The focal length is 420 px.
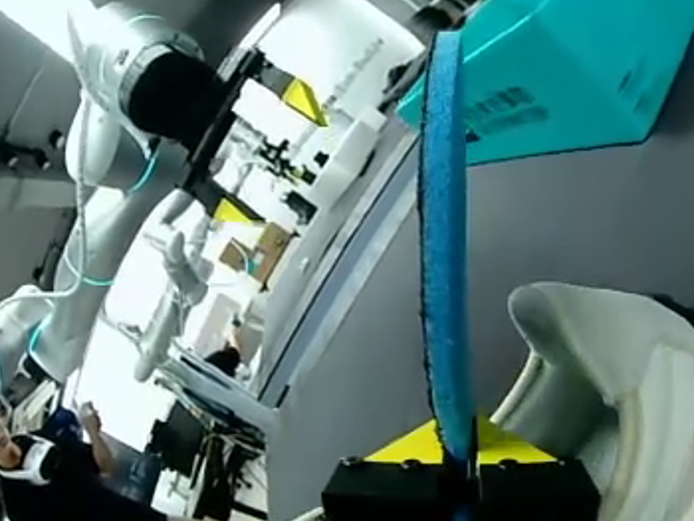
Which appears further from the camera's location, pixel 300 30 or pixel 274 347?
pixel 300 30

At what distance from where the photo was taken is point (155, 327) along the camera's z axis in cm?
170.6

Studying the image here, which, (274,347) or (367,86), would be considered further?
(367,86)

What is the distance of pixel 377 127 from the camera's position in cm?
229.3

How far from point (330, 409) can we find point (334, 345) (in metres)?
0.160

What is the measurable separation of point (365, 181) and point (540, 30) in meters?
1.287

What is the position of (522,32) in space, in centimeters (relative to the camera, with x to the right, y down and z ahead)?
(11.7, -16.9, 25.1)

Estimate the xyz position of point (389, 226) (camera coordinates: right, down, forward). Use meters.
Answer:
(0.084, -0.067, 0.824)

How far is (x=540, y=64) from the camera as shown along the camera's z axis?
27.2 centimetres

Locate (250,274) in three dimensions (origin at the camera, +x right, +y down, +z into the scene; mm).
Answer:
(-1044, 143, 4412)

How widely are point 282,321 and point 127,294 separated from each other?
3849mm

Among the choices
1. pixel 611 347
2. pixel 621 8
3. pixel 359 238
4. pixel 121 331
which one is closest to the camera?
pixel 611 347

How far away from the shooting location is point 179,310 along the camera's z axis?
172.2 centimetres

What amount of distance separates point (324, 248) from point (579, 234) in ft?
4.075

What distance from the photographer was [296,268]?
1.976 meters

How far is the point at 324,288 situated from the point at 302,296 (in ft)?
0.721

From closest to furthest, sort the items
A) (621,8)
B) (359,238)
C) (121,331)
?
1. (621,8)
2. (359,238)
3. (121,331)

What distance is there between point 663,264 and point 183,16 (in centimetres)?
516.4

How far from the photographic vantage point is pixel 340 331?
0.742m

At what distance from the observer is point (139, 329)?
68.27 inches

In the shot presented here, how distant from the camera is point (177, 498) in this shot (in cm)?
444.8

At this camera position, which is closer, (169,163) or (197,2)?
(169,163)

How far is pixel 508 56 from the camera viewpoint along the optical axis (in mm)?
290
